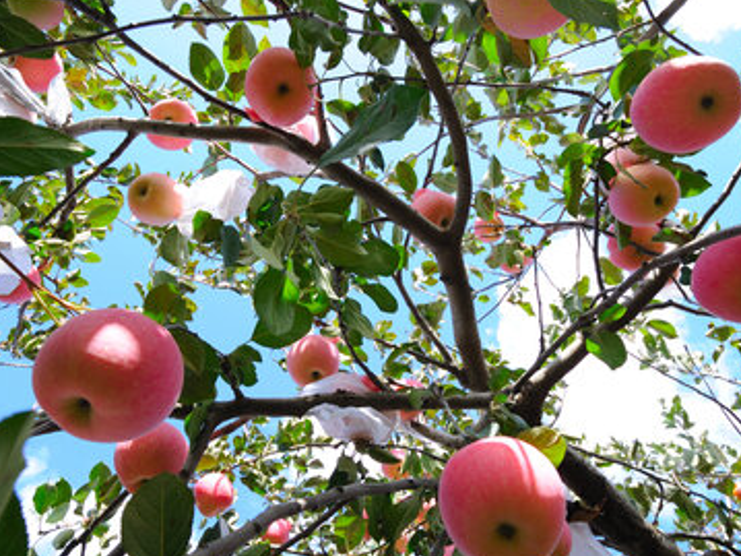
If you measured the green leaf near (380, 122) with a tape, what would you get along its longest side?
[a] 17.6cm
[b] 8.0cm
b
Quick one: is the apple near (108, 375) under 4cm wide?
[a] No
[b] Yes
a
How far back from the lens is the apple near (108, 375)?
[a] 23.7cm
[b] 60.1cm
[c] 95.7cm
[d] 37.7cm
d
